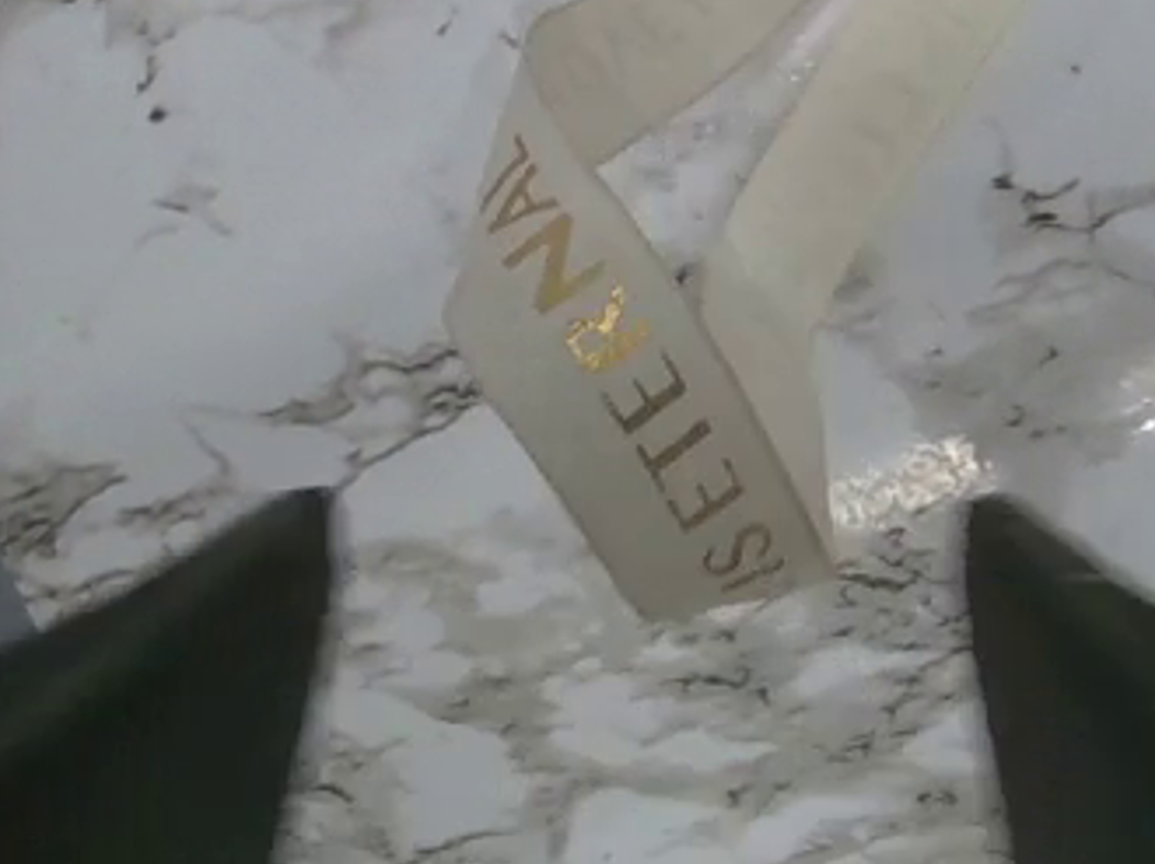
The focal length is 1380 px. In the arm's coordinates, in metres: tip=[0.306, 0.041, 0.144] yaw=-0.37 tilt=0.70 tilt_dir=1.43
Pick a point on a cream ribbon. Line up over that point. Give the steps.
Cream ribbon: pixel (659, 400)
Going straight down, the gripper lands at: (793, 316)
Offset right in the picture ~ -0.027 m
Offset up in the picture ~ -0.018 m
Picture right, in the arm's axes = (cos(yaw), sin(yaw)) = (cos(-0.37), sin(-0.37)) = (0.932, -0.362)
Picture up, in the arm's axes = (-sin(yaw), cos(yaw)) = (0.362, 0.932)
Move = offset right * picture right + offset up * picture up = -0.027 * (0.932, -0.362) + (-0.018) * (0.362, 0.932) = (-0.032, -0.007) m
Goal = tip + move = (0.306, 0.041) + (-0.032, -0.007) = (0.274, 0.034) m
Distance to move = sqrt((-0.032)**2 + (-0.007)**2) = 0.033 m
Lined up before moving (within 0.02 m)? 0.033 >= 0.02, so no
